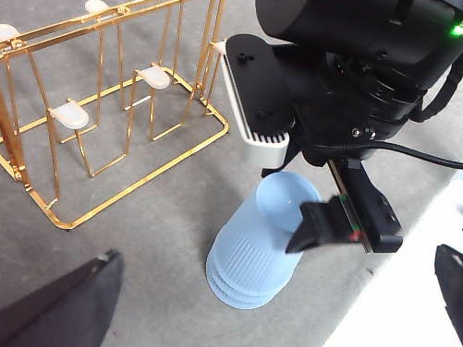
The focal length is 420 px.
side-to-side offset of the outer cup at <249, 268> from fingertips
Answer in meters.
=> Left: 0.027 m.
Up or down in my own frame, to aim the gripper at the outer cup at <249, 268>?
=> Down.
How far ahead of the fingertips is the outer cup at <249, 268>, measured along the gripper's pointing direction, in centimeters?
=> About 20.2 cm.
